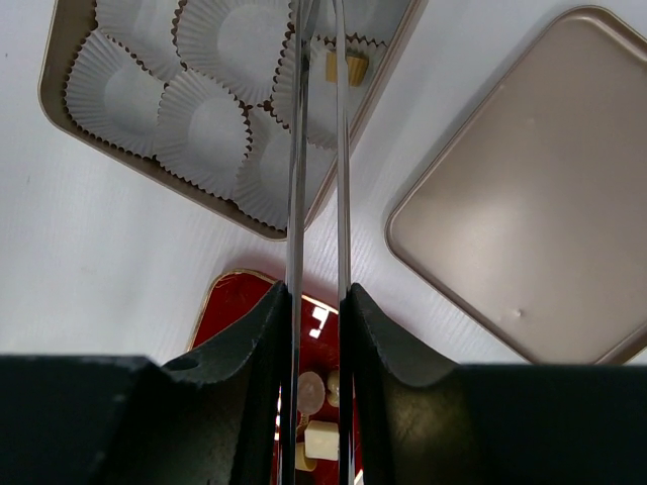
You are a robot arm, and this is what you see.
camera to the surface at (554, 30) distance pls
(1) 23.0 centimeters (2) 12.4 centimeters
-> 1
How far does the surface at (92, 126) lie from the point of view of this shot?
(1) 39.7 centimeters (2) 25.8 centimeters
-> 2
Could you estimate how far the surface at (4, 321) is from the camera?
(1) 36.3 centimeters (2) 20.8 centimeters
-> 1
Compute the depth of the surface at (558, 194) in camera coordinates.
(1) 46.0 centimeters (2) 25.3 centimeters
-> 2
If you measured from the camera, would the surface at (375, 268) or the surface at (183, 57) be closer?
(1) the surface at (183, 57) (2) the surface at (375, 268)
-> 1
How far from the camera would you say the surface at (195, 60) is?
(1) 24.6 centimeters (2) 12.5 centimeters
-> 1
